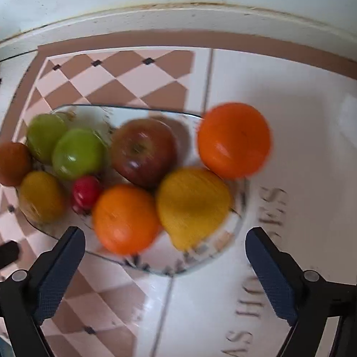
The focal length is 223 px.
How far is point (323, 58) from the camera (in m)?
0.226
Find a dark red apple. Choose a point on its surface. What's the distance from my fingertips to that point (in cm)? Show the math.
Where the fingertips would meet: at (165, 229), depth ≈ 12.9 cm
Dark red apple: at (144, 153), depth ≈ 17.9 cm
Forward = object depth − fingertip depth = 17.9 − 12.9 = 5.0 cm
Right of the fingertips ≈ -1.7 cm
Down from the fingertips ≈ -4.9 cm
Distance = √(forward² + right² + down²) = √(5.0² + (-1.7)² + (-4.9)²) = 7.2 cm
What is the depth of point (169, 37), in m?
0.280
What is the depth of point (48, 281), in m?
0.070
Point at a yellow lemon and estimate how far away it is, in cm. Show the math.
Position in the image: (193, 205)
Edge pixels: (161, 224), (224, 182)
Size in the image = √((224 − 161)² + (224 − 182)²) = 76 px
Physical size ≈ 5.9 cm
Distance from the camera = focal length × physical size ÷ size in the image = 223 × 5.9 ÷ 76 = 17.3 cm
